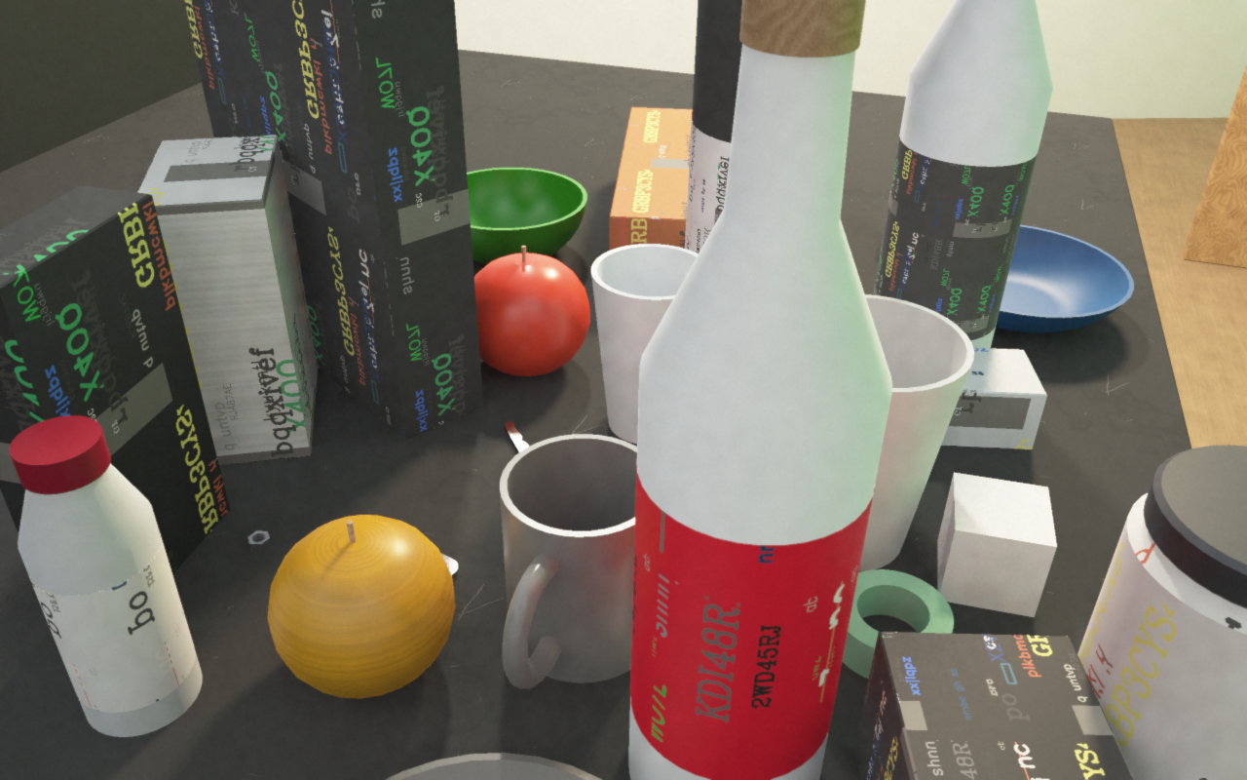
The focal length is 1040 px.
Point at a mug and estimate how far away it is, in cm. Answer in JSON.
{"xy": [567, 562], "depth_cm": 41.2}
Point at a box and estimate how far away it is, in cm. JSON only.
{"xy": [239, 292], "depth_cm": 52.1}
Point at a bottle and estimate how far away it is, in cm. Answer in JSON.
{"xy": [102, 580], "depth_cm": 38.0}
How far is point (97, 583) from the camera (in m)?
0.380
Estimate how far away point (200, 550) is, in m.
0.517
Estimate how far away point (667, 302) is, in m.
0.536
